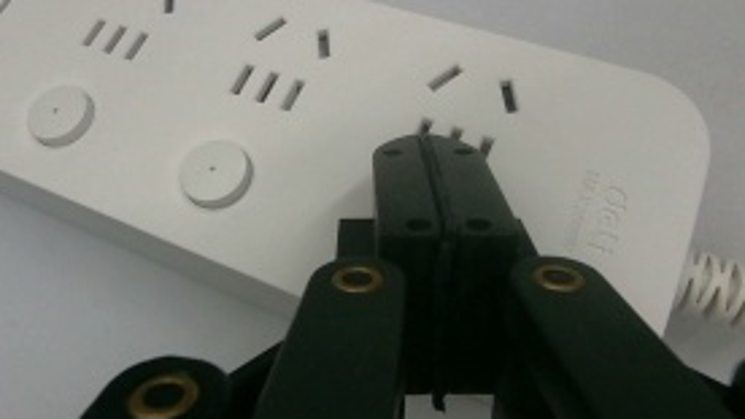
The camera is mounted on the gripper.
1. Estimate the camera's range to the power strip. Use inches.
5.2
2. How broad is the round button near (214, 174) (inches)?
0.6
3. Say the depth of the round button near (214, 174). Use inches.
4.7
